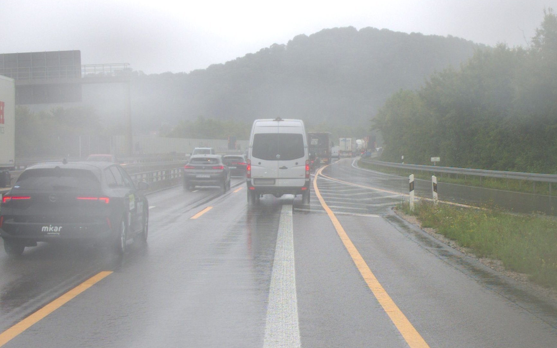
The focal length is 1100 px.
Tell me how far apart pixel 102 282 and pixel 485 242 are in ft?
21.2

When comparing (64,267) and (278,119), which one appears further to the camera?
(278,119)

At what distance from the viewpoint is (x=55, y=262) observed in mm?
15341

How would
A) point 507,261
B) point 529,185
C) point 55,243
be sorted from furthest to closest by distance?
point 529,185 → point 507,261 → point 55,243

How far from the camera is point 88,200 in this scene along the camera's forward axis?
50.5 ft

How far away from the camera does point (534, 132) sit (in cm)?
5957

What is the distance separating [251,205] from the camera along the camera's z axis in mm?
33589

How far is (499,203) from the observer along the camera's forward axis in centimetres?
2669

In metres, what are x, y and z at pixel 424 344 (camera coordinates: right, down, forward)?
(1.19, 1.38, 9.01)

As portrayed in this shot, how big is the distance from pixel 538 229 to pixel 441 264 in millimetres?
5883

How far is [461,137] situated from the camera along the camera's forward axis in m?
77.8

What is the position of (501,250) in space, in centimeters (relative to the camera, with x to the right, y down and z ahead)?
(352, 120, 1742)

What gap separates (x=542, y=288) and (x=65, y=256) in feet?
21.4

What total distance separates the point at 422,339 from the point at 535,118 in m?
48.9

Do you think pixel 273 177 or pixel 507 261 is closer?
pixel 507 261

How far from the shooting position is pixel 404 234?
70.1ft

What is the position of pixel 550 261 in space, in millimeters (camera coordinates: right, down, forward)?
(3642, 1170, 14751)

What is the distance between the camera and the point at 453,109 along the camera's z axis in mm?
79904

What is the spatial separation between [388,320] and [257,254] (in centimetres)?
2302

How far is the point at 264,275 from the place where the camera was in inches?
1307

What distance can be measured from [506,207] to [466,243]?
23.1 feet

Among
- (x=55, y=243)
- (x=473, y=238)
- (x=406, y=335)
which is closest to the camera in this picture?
(x=406, y=335)

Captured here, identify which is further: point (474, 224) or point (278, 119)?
point (278, 119)
